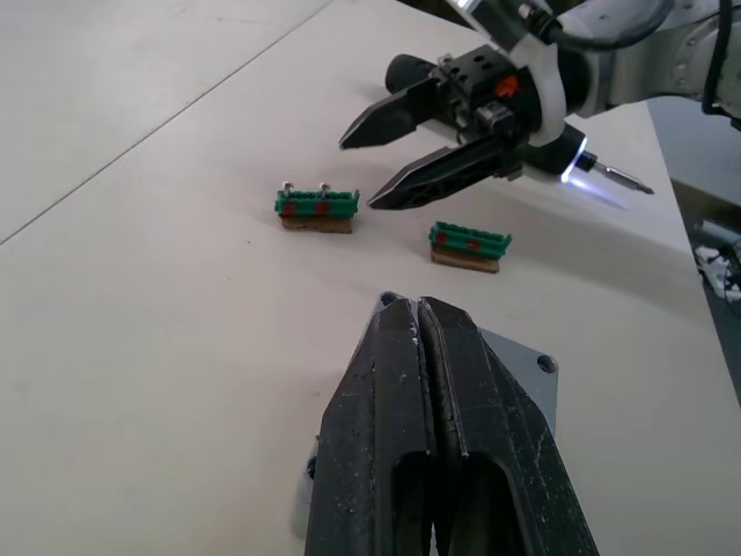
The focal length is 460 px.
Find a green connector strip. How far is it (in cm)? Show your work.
Pixel: (490, 246)
Endpoints: (430, 233), (506, 248)
Apparent size = sqrt((506 - 430)**2 + (248 - 233)**2) = 77 px
True size ~ 4.3 cm
Distance = focal length * true size / apparent size = 460 * 4.3 / 77 = 25.7 cm
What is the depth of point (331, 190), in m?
0.27
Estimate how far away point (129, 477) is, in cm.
14.8
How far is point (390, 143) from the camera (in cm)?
30.8
